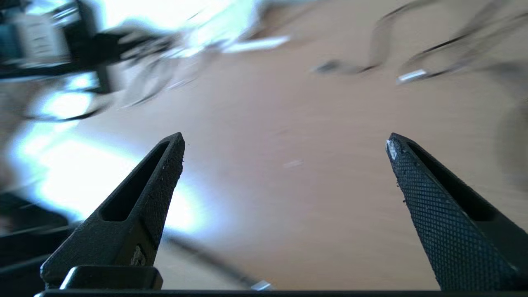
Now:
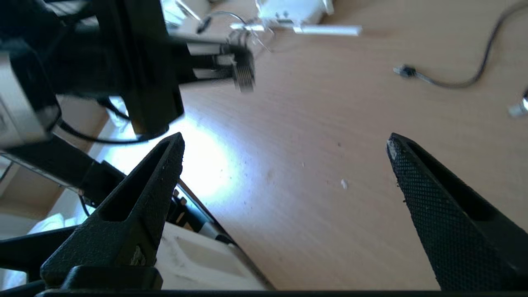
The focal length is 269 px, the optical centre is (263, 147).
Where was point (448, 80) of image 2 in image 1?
[359, 66]
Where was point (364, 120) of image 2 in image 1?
[300, 109]
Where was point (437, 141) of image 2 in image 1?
[360, 112]
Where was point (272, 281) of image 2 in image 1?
[241, 269]
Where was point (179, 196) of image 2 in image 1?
hidden
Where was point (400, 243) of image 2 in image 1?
[348, 197]
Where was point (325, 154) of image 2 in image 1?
[273, 143]
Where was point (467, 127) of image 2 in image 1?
[379, 97]
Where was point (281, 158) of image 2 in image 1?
[232, 156]
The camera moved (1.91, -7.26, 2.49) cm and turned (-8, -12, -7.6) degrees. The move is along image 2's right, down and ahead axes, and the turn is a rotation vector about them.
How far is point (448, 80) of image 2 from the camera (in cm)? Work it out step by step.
In image 1: (359, 66)
Lens distortion: small
Without the rotation = (359, 66) rotated by (8, 12, 7.6) degrees = (451, 31)
Shift in y = 31 - 80 = -49 px
Pixels from centre = 31 - 147 = -116 px
Depth = (focal length * move down - pixels from centre * move ahead) / shift = (269 * (-7.26) - (-116) * 2.49) / (-49) = (-1952.94 - (-288.84)) / (-49) = -1664.1 / (-49) = 34.0 cm
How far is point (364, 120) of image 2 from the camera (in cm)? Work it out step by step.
In image 1: (300, 109)
Lens distortion: small
Without the rotation = (300, 109) rotated by (8, 12, 7.6) degrees = (370, 76)
Shift in y = 76 - 120 = -44 px
Pixels from centre = 76 - 147 = -71 px
Depth = (focal length * move down - pixels from centre * move ahead) / shift = (269 * (-7.26) - (-71) * 2.49) / (-44) = (-1952.94 - (-176.79)) / (-44) = -1776.15 / (-44) = 40.4 cm
